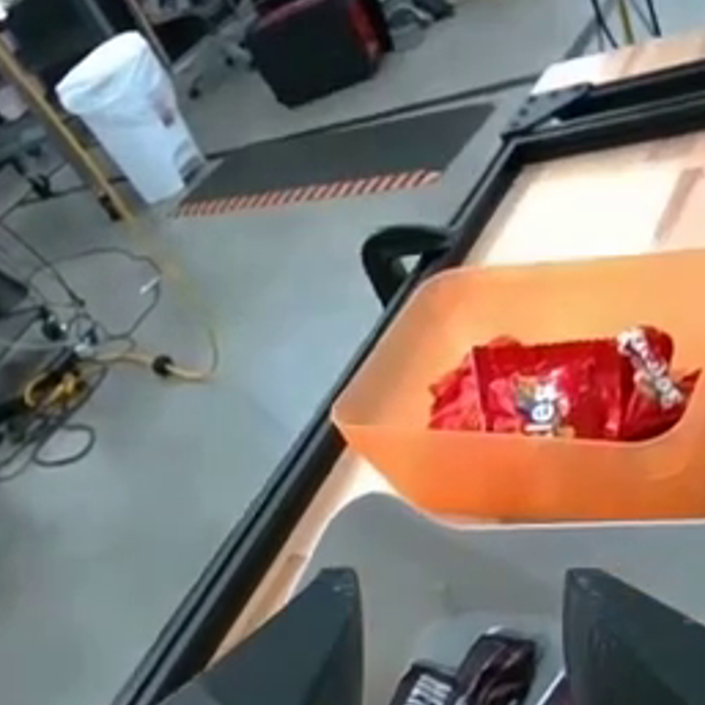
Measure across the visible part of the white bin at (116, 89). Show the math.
True span ≈ 40.0 cm
Edges: (104, 149), (173, 90)
Span in pixels = √((173 - 104)² + (149 - 90)²) = 91 px
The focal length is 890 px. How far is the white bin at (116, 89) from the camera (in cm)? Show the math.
Distance = focal length × true span / span in pixels = 890 × 40.0 / 91 = 391.2 cm
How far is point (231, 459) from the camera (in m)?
2.31
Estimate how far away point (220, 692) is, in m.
0.07
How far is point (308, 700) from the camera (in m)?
0.07
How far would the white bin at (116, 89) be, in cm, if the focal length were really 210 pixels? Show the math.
Distance = focal length × true span / span in pixels = 210 × 40.0 / 91 = 92.3 cm
